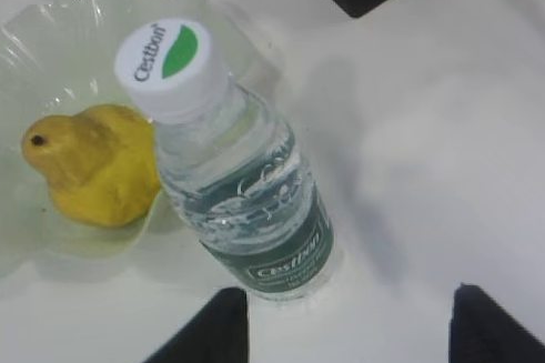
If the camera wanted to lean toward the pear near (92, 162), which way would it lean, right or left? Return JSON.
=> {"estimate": "left"}
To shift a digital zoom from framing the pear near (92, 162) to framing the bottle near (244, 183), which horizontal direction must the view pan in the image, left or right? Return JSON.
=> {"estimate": "right"}
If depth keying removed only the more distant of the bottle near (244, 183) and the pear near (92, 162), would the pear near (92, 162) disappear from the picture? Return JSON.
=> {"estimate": "yes"}
